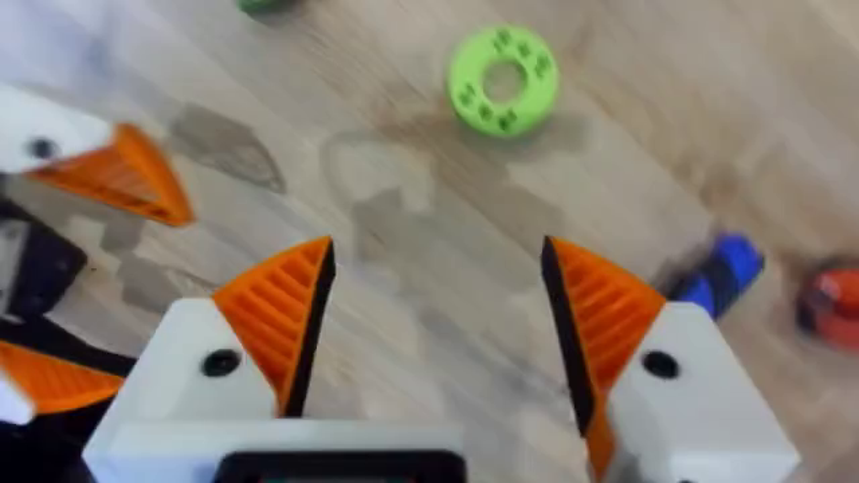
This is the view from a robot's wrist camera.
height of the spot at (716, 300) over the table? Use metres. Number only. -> 0.04
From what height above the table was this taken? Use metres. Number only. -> 0.43
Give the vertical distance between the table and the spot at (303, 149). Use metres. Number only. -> 0.00
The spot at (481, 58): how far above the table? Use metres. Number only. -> 0.02
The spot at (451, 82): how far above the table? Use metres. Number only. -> 0.02
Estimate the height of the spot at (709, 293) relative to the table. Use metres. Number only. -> 0.04
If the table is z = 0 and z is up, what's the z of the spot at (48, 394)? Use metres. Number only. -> 0.17
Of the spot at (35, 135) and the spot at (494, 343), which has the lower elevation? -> spot at (494, 343)
